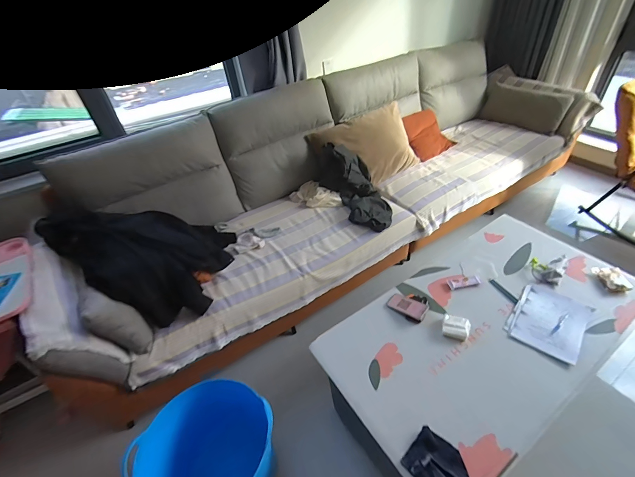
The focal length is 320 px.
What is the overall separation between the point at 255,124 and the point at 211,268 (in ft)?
2.696

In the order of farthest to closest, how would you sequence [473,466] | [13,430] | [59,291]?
[13,430], [59,291], [473,466]

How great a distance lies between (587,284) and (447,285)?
578 mm

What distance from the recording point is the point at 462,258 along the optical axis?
1.470 metres

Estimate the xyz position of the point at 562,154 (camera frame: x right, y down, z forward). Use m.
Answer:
(1.723, -0.588, 2.216)

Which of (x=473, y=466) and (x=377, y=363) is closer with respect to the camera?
(x=473, y=466)

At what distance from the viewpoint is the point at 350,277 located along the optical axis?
5.454ft

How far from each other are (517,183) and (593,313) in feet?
3.903

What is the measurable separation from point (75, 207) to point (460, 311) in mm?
1734

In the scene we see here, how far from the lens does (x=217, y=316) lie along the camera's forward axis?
1386mm

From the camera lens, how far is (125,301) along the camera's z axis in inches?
49.82

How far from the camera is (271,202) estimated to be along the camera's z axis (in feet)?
6.453

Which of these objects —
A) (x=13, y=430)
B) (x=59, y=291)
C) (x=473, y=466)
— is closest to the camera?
(x=473, y=466)

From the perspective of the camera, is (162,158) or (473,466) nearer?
(473,466)

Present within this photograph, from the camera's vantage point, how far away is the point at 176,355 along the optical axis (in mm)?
1306

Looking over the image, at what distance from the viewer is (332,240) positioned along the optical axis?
1.654 meters

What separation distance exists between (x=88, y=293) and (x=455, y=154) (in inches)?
84.77

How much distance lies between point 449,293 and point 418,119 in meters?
1.354

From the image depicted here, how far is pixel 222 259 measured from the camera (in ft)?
5.202

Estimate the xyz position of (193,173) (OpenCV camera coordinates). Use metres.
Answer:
(-0.661, -0.347, 1.723)

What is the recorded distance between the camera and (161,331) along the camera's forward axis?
51.11 inches

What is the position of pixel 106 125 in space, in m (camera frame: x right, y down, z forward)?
(-1.111, -0.594, 1.709)

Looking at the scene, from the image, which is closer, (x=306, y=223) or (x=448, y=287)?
(x=448, y=287)
